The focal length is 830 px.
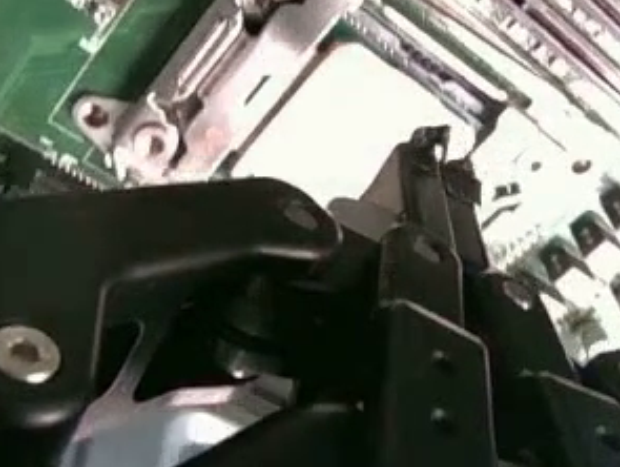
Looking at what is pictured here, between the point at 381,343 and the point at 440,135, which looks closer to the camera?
the point at 381,343

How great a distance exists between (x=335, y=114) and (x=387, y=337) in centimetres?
8.9

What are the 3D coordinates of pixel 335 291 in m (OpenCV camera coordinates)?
(0.003, 0.008, 0.111)

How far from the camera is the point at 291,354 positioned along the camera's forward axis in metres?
0.110

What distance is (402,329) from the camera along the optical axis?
0.093 meters

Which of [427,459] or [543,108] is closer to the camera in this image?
[427,459]

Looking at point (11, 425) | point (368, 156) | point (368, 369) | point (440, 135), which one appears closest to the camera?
point (11, 425)

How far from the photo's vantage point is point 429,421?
0.081 m

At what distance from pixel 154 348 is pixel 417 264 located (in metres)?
0.038

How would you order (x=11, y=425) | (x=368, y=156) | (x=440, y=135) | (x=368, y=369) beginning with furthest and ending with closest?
1. (x=368, y=156)
2. (x=440, y=135)
3. (x=368, y=369)
4. (x=11, y=425)

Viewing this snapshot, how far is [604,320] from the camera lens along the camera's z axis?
0.220 m

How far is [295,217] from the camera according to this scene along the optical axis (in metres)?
0.113

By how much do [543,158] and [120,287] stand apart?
0.399 feet

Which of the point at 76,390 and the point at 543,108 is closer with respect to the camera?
the point at 76,390

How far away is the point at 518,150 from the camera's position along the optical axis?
18.1 centimetres

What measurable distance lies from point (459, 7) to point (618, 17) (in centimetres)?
3.4

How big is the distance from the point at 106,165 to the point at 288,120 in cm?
4.3

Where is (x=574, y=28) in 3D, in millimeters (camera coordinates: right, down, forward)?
(55, -42, 169)

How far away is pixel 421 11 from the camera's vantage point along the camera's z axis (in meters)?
0.166

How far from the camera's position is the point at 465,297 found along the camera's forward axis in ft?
0.399

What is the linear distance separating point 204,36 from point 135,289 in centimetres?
8.7

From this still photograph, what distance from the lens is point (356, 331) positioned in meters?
0.106

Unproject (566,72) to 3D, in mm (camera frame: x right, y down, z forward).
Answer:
(55, -34, 175)
